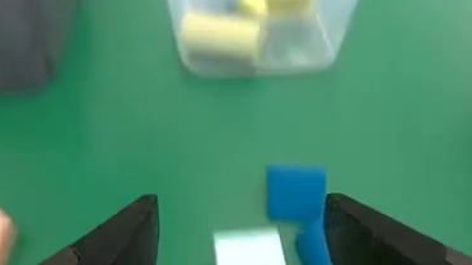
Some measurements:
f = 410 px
Prompt: Depth estimate for the blue block at (x=295, y=182), please. Report lengths in centimetres. Digits only.
Response: 22.5

Prompt: Depth estimate for the yellow block at (x=216, y=35), please. Report lengths in centimetres. Digits only.
Response: 29.6

Prompt: Is my end effector aligned on the yellow block at (x=216, y=35) inside 1 centimetre?
Response: No.

